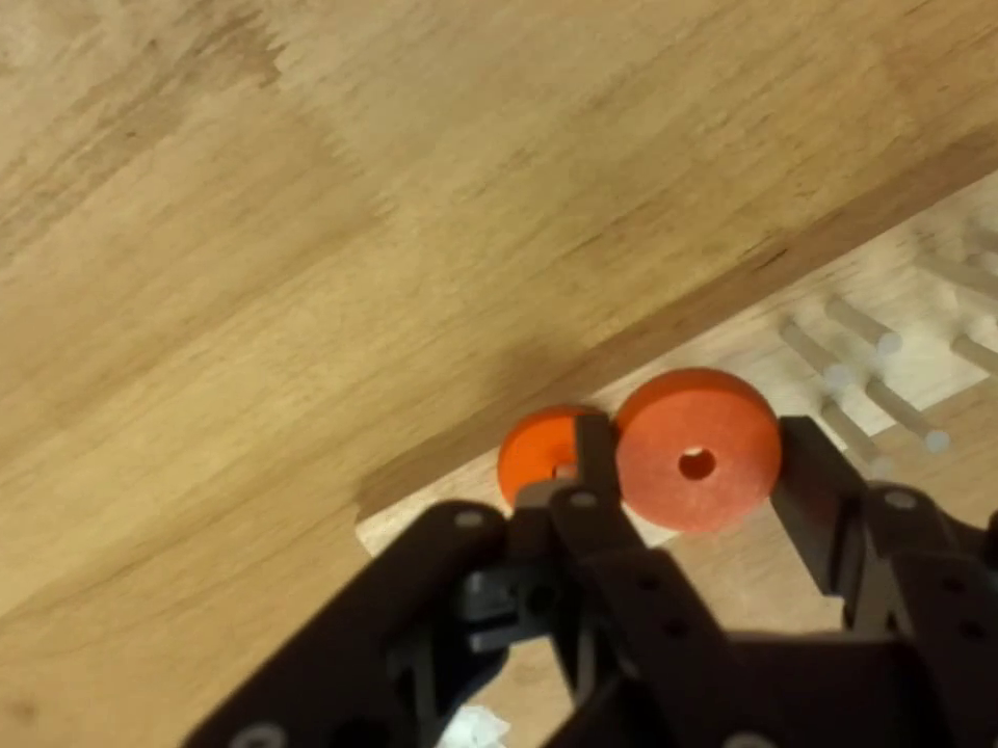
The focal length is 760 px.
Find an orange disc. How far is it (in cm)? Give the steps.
Position in the image: (699, 429)
Opposite edges: (697, 368), (701, 531)
Span in pixels = sqrt((701 - 697)**2 + (531 - 368)**2) = 163 px
Real span ~ 3.5 cm
Distance = focal length * real span / span in pixels = 760 * 3.5 / 163 = 16.3 cm
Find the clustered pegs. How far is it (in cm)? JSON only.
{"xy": [902, 415], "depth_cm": 19.8}
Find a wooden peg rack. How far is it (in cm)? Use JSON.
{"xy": [915, 363], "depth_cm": 21.5}
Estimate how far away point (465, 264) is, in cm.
21.5
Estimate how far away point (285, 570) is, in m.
0.25
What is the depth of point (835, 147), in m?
0.21
